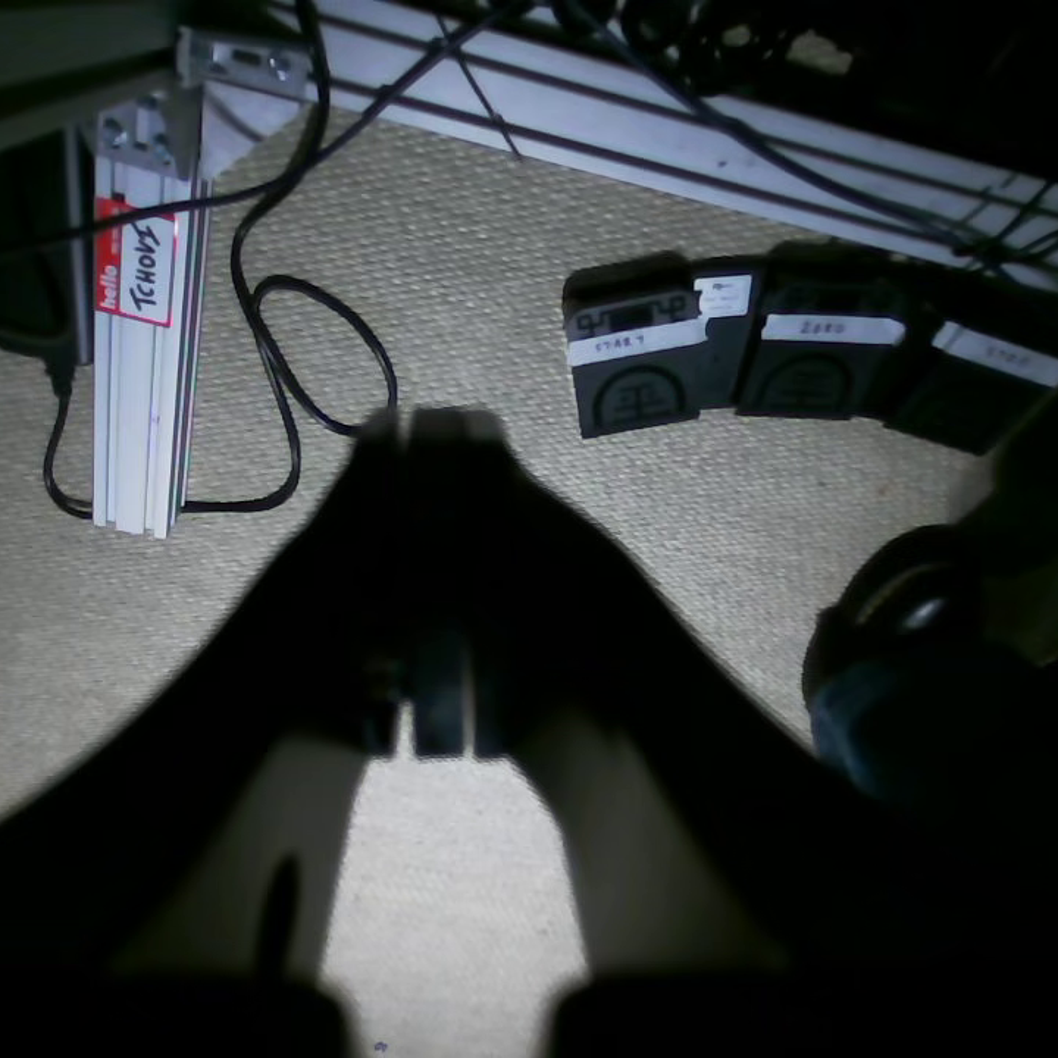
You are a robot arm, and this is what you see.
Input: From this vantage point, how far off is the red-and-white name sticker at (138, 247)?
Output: 52.7 centimeters, roughly.
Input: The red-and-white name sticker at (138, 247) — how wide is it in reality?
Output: About 5.2 centimeters.
